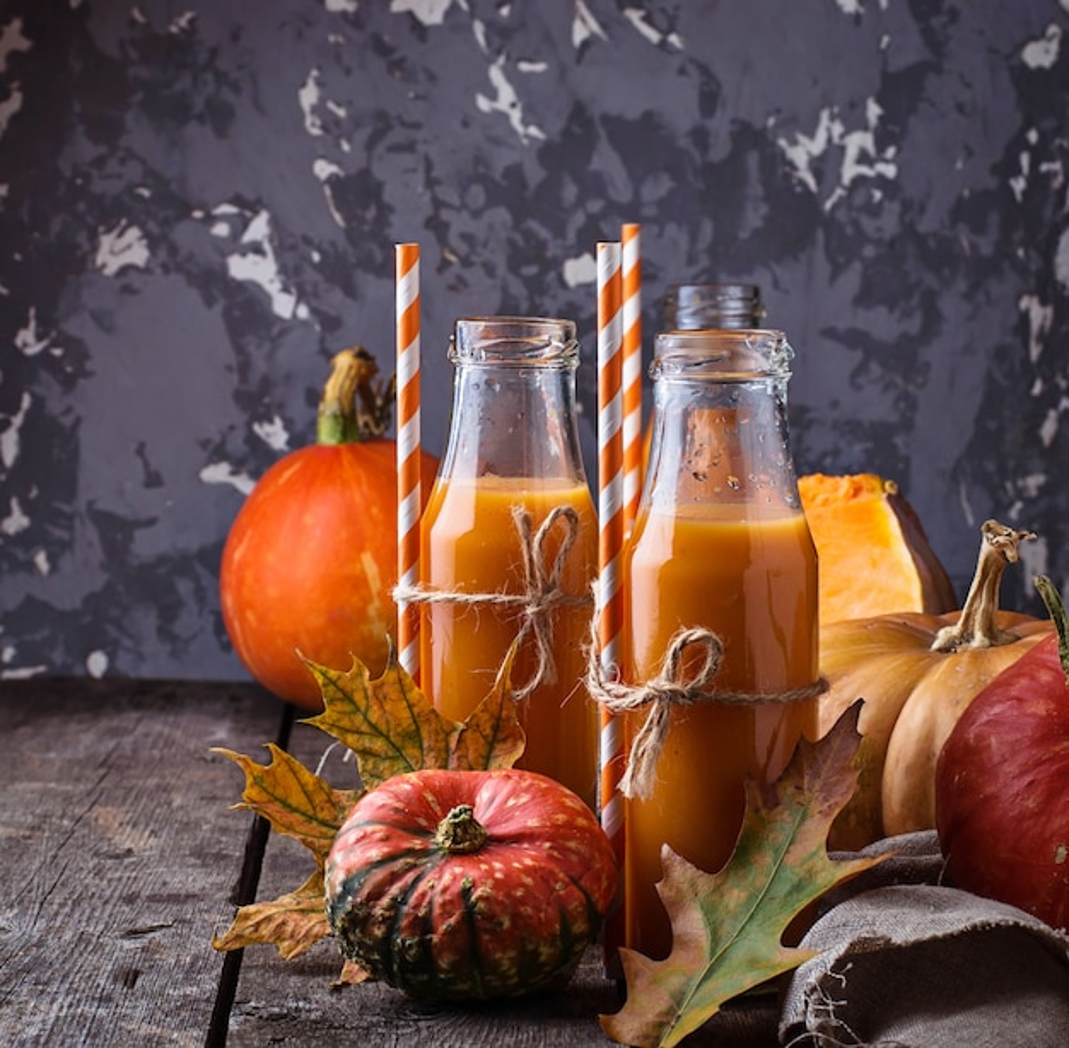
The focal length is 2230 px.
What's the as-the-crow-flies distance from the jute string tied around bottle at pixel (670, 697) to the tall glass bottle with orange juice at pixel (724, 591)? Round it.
~0.03 m.
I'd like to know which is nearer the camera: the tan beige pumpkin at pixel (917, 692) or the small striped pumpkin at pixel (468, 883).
The small striped pumpkin.
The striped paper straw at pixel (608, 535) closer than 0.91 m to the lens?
Yes.
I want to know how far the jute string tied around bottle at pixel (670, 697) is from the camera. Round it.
~0.57 m.
